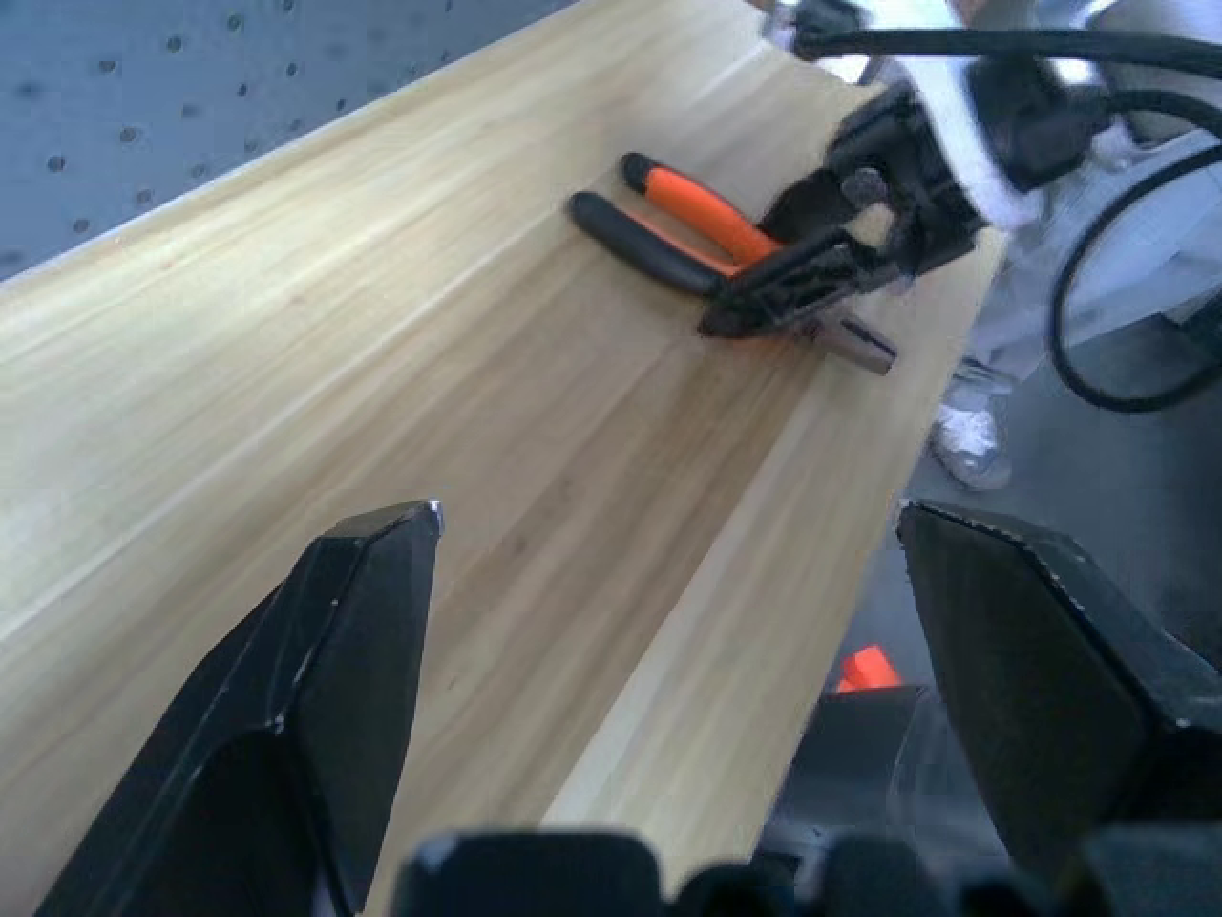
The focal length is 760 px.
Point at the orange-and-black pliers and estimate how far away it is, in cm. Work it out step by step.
Position in the image: (631, 237)
Endpoints: (570, 205), (849, 310)
Apparent size = √((849 − 570)² + (310 − 205)²) = 298 px
Real size ≈ 12.7 cm
Depth = focal length × real size ÷ apparent size = 760 × 12.7 ÷ 298 = 32.4 cm
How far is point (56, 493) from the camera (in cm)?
20.6
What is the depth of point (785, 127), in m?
0.430
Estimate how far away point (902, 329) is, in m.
0.350
